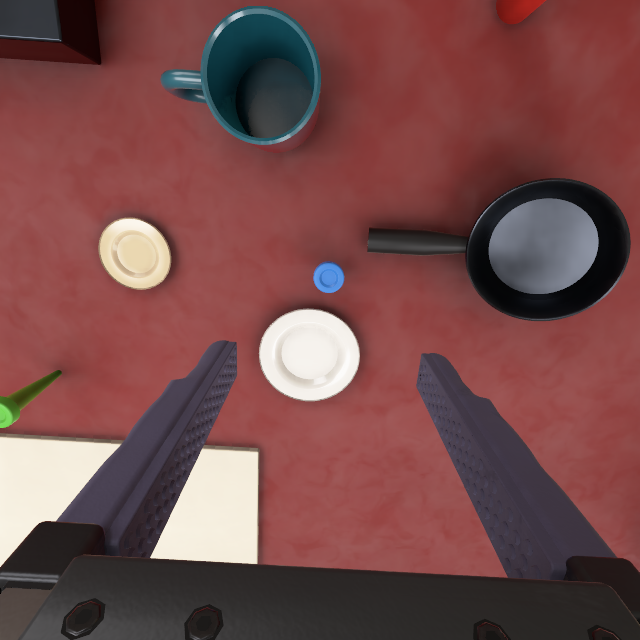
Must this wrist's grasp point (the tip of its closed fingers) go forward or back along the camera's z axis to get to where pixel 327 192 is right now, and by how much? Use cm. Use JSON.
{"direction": "forward", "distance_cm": 16.4}

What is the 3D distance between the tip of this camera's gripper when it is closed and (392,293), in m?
0.210

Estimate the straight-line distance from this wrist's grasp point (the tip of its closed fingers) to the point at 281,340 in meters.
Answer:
0.206

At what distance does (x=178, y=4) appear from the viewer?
0.945ft

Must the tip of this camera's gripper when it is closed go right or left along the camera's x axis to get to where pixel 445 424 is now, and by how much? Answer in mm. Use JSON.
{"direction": "right", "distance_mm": 39}

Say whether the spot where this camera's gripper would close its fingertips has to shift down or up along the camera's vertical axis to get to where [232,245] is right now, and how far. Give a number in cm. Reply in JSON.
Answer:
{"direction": "up", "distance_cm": 8.9}

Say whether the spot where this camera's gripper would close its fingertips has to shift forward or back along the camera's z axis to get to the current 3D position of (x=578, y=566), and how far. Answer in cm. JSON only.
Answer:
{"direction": "back", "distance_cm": 9.8}

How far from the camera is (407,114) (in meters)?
0.311

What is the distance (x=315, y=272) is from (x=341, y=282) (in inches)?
0.93

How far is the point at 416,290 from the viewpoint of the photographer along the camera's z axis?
0.360 metres

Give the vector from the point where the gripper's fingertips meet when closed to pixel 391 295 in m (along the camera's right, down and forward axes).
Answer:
(0.066, -0.043, 0.194)

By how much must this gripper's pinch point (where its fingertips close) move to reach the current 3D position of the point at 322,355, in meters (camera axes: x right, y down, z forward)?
(-0.001, 0.016, 0.210)

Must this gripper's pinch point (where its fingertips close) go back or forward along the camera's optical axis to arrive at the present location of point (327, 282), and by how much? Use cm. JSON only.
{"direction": "forward", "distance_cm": 15.4}

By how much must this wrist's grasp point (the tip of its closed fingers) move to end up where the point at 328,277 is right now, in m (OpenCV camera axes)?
(0.004, -0.056, 0.152)

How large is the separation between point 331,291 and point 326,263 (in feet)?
0.080

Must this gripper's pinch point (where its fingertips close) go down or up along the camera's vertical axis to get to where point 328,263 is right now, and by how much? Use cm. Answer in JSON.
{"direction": "up", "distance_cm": 6.7}

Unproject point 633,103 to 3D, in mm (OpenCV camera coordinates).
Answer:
(257, -178, 307)

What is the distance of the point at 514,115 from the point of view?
311 millimetres

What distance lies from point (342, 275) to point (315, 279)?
23 mm

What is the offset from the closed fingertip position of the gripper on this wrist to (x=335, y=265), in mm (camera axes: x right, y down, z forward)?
(9, -66, 147)
